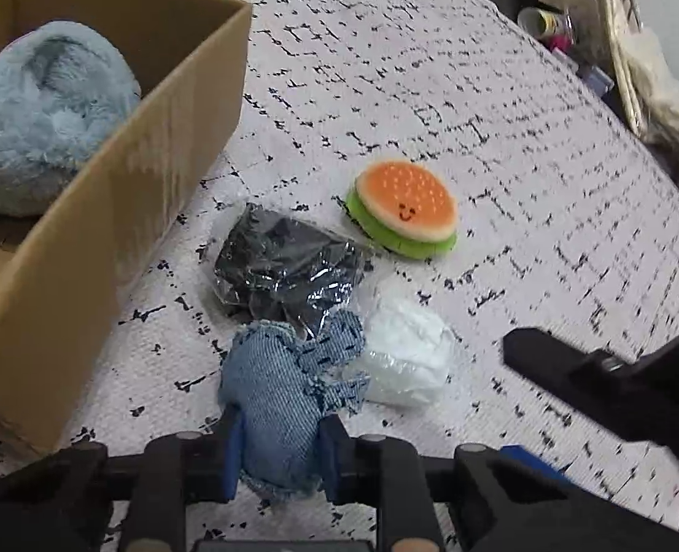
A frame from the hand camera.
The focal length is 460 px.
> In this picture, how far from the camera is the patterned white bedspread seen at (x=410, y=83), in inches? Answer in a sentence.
The patterned white bedspread seen at (x=410, y=83) appears at a camera distance of 13.4 inches.
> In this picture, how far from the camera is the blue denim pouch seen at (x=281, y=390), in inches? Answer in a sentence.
The blue denim pouch seen at (x=281, y=390) appears at a camera distance of 5.2 inches.
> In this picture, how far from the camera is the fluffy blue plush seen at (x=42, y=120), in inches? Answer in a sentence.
The fluffy blue plush seen at (x=42, y=120) appears at a camera distance of 5.3 inches.
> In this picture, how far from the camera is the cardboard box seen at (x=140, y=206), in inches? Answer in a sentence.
The cardboard box seen at (x=140, y=206) appears at a camera distance of 5.5 inches.
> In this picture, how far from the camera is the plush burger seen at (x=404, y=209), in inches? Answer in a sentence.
The plush burger seen at (x=404, y=209) appears at a camera distance of 8.8 inches.
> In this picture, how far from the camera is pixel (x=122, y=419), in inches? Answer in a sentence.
Pixel (x=122, y=419) appears at a camera distance of 5.9 inches.
